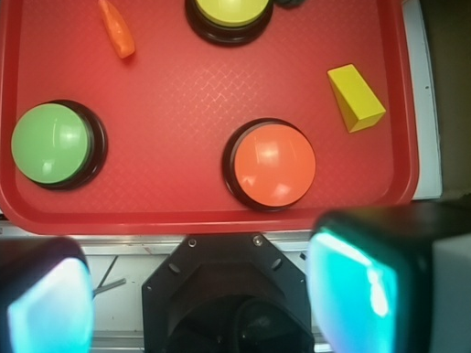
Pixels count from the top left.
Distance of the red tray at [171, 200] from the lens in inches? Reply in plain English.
Its depth is about 12 inches.
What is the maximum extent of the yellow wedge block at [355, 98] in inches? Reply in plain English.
It's about 3 inches long.
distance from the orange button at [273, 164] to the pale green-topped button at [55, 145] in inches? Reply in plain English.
About 8 inches, straight-line.
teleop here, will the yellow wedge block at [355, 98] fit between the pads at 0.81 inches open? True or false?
false
